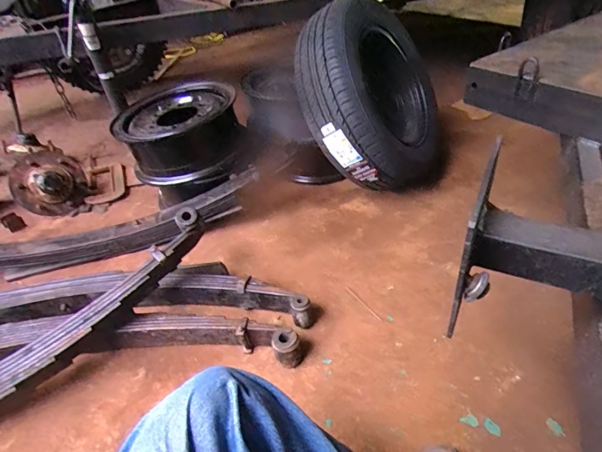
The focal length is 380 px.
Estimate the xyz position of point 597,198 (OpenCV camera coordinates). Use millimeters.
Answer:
(506, -48, 615)

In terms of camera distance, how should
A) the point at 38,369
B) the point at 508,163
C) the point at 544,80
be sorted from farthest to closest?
the point at 508,163 > the point at 38,369 > the point at 544,80

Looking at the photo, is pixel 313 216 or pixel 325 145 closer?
pixel 325 145

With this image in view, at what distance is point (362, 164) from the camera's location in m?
1.128

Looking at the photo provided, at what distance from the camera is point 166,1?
1.794 m

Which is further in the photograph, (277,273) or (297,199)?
(297,199)

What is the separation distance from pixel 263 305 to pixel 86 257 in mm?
632

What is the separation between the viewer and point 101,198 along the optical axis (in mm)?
1511

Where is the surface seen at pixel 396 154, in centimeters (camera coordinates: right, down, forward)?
(28.5, -21.2, 110.6)

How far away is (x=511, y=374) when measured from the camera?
33.04 inches

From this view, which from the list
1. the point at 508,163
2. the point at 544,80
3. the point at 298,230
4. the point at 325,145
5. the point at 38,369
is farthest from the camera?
the point at 508,163

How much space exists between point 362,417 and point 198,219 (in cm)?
60.9

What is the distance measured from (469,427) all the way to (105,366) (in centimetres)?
86.4

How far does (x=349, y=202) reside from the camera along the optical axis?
1368 millimetres

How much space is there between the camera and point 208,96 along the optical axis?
1326mm

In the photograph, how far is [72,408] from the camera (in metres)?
0.899

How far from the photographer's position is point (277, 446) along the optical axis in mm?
466

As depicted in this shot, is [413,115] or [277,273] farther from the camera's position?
[413,115]

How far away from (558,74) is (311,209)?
805mm

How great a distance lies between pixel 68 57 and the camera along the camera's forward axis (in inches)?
50.67

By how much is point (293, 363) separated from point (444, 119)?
1480mm

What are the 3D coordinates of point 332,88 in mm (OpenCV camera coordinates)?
(87, -377, 1035)

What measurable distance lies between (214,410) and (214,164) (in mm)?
932
